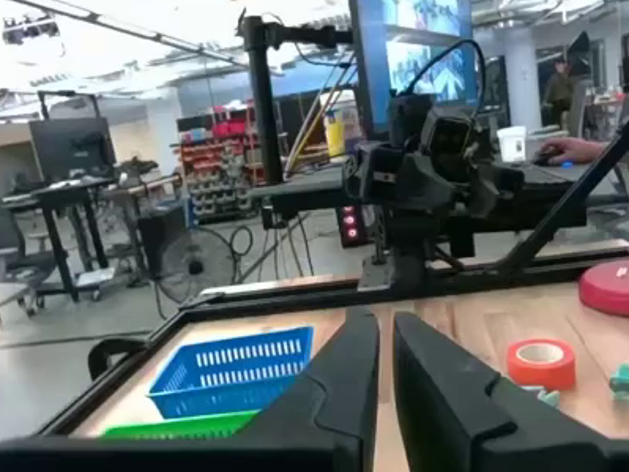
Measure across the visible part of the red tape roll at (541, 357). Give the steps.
Physical span ≈ 5.7 cm
Opposite edges: (508, 364), (574, 364)
Span in the image = 574 − 508 = 66 px
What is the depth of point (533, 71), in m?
4.146
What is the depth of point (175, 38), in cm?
462.8
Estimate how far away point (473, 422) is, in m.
0.062
